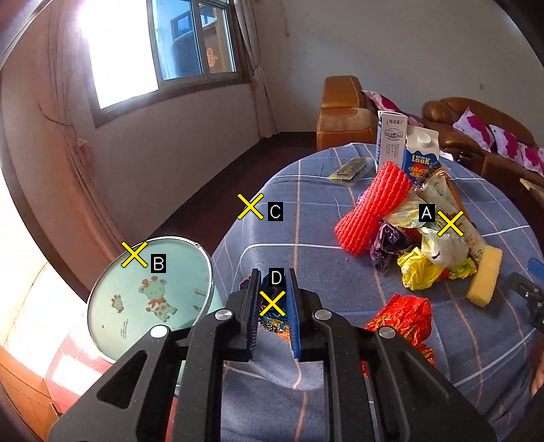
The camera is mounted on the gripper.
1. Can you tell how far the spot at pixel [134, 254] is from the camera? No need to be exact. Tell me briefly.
Roughly 12 inches.
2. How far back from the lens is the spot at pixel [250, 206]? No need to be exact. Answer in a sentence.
That's 13 inches.
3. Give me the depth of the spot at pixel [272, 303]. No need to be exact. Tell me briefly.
4 inches, roughly.
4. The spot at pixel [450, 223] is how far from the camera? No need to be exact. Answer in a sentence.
I'd say 7 inches.
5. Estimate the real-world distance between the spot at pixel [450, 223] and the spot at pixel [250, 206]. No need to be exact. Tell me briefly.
Roughly 11 inches.
